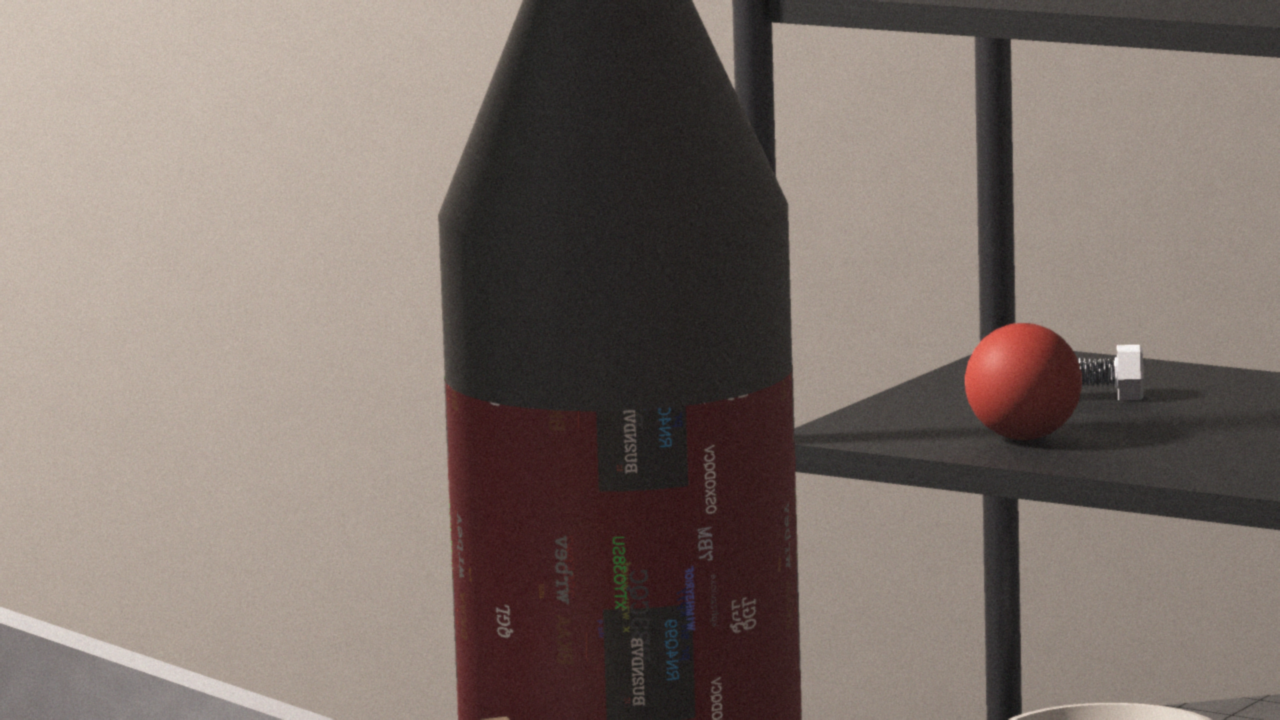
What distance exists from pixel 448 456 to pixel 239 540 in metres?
3.168

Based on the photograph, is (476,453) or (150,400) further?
(150,400)

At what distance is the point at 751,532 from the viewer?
1156mm

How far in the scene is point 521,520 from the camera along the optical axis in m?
1.150

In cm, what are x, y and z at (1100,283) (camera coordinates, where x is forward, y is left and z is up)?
(444.2, -38.0, 6.3)

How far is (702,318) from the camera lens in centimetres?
113.9

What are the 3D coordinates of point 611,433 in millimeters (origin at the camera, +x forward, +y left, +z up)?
(1139, 6, -16)

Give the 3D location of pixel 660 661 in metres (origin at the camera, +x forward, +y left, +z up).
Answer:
(1.151, -0.004, -0.064)

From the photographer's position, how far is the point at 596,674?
1.151 metres

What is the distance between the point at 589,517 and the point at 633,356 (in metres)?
0.036

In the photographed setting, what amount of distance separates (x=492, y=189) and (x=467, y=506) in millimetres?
71

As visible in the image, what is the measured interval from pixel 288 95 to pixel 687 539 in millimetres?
3135

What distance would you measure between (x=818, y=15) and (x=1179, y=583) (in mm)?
2014

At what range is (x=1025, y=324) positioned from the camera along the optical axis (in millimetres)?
2606

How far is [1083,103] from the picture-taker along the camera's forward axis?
4.406 meters

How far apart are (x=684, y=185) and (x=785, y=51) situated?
3.214 m

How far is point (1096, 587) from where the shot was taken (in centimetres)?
449.8

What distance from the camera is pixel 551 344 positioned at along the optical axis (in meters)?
1.138

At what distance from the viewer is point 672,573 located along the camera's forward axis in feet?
3.765

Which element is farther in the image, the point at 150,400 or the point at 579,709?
the point at 150,400
